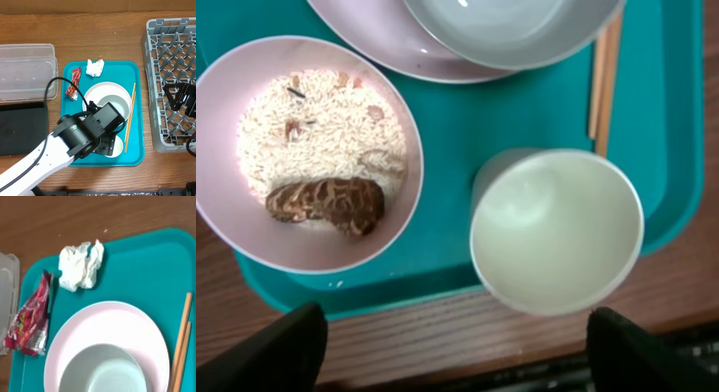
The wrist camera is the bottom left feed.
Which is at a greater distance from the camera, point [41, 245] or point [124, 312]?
Point [41, 245].
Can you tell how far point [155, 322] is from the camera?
428 mm.
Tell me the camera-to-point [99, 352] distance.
418 mm.
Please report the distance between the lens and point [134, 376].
414 mm.
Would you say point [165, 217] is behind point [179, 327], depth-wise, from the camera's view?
Yes.
